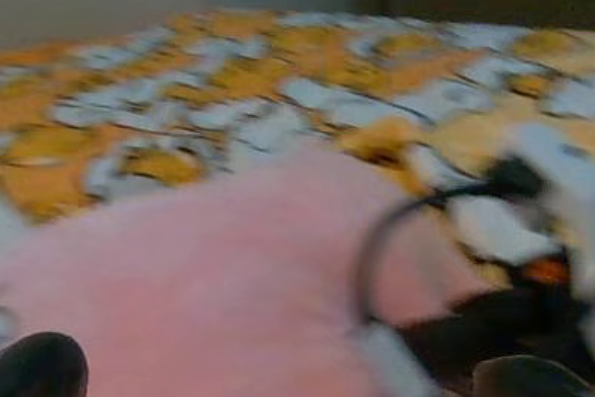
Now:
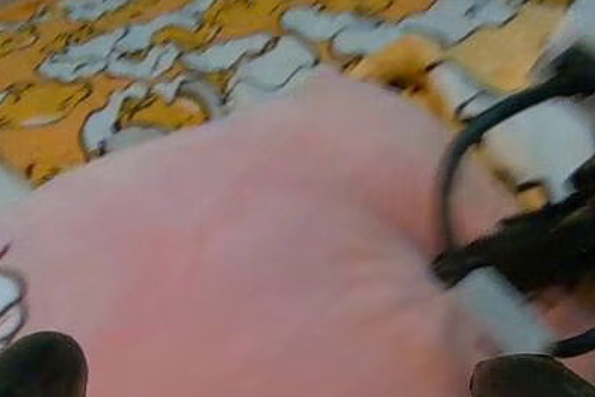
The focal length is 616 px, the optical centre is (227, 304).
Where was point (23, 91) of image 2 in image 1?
[31, 131]
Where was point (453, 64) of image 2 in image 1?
[430, 144]
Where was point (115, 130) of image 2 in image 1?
[113, 176]
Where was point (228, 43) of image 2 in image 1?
[228, 103]
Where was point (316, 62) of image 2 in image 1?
[308, 130]
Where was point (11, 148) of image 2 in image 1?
[15, 185]
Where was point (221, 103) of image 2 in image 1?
[215, 160]
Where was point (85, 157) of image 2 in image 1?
[82, 201]
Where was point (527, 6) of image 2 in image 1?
[505, 98]
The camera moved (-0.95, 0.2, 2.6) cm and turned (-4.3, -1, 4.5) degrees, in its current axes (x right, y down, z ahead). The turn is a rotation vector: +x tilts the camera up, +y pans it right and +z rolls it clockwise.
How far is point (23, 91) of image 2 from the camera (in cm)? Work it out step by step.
Match in image 1: (31, 131)
Lens distortion: small
With the camera's turn undone = (31, 131) rotated by (4.3, 1, -4.5) degrees = (23, 97)
Parallax in y = 97 - 91 = 6 px, too small to triangulate
Depth: about 78.2 cm
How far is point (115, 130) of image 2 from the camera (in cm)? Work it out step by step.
Match in image 1: (113, 176)
Lens distortion: small
With the camera's turn undone = (113, 176) rotated by (4.3, 1, -4.5) degrees = (110, 137)
Parallax in y = 137 - 130 = 7 px, too small to triangulate
Depth: about 62.2 cm
